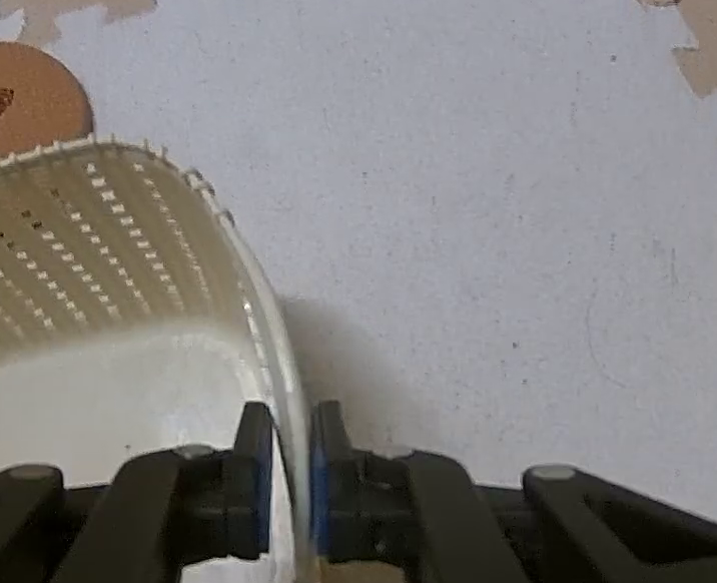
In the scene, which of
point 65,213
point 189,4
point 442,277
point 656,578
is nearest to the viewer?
point 656,578

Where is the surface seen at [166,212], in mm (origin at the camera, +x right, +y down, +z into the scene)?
(-46, -19, 175)

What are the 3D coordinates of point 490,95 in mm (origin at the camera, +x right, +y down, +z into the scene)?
(51, -75, 278)

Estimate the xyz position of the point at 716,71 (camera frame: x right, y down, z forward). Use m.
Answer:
(0.150, -0.088, 0.275)

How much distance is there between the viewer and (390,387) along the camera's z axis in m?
0.24

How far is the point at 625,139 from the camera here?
0.27 metres

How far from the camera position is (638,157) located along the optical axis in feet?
0.86

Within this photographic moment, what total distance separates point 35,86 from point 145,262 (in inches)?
5.30

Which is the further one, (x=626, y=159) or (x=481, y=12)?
(x=481, y=12)

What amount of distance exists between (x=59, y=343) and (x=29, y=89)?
11.4cm

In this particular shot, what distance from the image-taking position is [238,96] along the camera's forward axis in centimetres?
28.6

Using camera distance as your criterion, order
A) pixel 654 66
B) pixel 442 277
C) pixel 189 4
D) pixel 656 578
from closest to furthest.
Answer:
pixel 656 578 < pixel 442 277 < pixel 654 66 < pixel 189 4

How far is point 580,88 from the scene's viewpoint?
0.28 meters

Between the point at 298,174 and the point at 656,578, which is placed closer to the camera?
the point at 656,578

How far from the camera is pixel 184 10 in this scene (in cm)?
30.7

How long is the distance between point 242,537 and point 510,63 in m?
0.24

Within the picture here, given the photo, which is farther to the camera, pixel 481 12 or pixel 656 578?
pixel 481 12

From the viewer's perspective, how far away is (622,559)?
6.8cm

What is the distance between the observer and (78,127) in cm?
27.6

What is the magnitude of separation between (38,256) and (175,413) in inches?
2.88

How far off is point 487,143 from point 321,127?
6.3 cm

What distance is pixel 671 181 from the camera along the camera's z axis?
0.26 meters

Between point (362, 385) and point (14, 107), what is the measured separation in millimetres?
178
